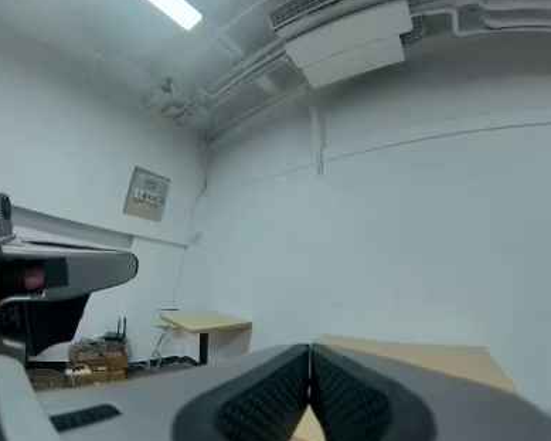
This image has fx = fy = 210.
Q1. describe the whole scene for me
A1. An indoor room with plain white walls, exposed pipes and ducting along the ceiling, and a lit rectangular light. A small pale yellow table stands near the back corner, with cardboard boxes and cables on the floor to its left and a grey panel on the wall above. Dark textured gripper fingers are at the bottom of the view, with a light wood-coloured surface behind them and part of another grey and black machine at the left edge.

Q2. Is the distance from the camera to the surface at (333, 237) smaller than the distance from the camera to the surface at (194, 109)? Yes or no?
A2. yes

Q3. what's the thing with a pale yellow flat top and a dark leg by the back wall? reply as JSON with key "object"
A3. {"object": "table"}

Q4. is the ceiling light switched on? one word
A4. Yes

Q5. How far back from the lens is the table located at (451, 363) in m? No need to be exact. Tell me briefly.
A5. The table located at (451, 363) sits about 0.5 m away.

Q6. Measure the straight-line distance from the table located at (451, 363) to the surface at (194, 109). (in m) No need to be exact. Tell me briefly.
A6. Close to 2.8 m.

